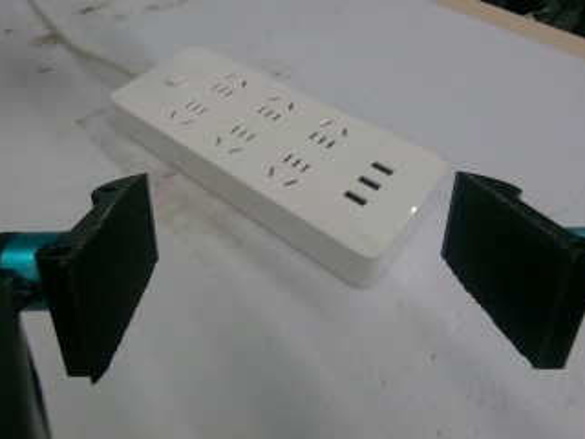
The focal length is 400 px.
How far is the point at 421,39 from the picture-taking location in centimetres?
37.3

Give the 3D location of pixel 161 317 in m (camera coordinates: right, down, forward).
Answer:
(-0.067, 0.050, 0.200)

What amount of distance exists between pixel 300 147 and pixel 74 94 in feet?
0.70

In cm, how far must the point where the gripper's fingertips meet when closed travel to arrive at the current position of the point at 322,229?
8.9

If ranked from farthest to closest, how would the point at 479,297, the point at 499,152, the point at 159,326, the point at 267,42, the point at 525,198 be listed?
the point at 267,42 > the point at 499,152 > the point at 525,198 > the point at 159,326 > the point at 479,297

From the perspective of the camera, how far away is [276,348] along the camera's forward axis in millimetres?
192

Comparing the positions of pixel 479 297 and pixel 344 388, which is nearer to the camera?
pixel 479 297

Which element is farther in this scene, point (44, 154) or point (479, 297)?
point (44, 154)

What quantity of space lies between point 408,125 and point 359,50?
4.26 inches

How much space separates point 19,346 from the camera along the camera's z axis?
0.177 feet

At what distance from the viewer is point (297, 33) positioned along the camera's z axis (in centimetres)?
38.0

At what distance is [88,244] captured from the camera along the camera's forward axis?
76 mm

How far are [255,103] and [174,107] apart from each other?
2.11 inches

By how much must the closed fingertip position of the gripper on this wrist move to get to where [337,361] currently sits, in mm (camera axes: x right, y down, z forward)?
(19, 61, 76)

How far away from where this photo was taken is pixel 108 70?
341mm

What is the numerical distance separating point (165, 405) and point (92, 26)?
15.05 inches

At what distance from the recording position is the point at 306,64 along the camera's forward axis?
1.133 ft

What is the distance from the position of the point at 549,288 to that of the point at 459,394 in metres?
0.12

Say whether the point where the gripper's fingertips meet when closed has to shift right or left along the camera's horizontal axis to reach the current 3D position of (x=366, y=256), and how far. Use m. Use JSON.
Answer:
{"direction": "right", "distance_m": 0.033}

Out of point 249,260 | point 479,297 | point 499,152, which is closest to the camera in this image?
point 479,297

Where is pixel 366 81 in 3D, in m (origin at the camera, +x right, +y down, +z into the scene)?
(0.060, -0.114, 0.331)

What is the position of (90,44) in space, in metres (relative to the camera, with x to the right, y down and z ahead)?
(-0.193, -0.167, 0.366)

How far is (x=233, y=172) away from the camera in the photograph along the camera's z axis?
8.83 inches

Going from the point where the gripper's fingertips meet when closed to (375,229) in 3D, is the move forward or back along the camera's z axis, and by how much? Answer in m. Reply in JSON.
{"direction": "forward", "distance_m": 0.088}

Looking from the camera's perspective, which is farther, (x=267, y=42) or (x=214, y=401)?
(x=267, y=42)

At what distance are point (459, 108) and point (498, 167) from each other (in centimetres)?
6.3

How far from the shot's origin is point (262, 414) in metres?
0.17
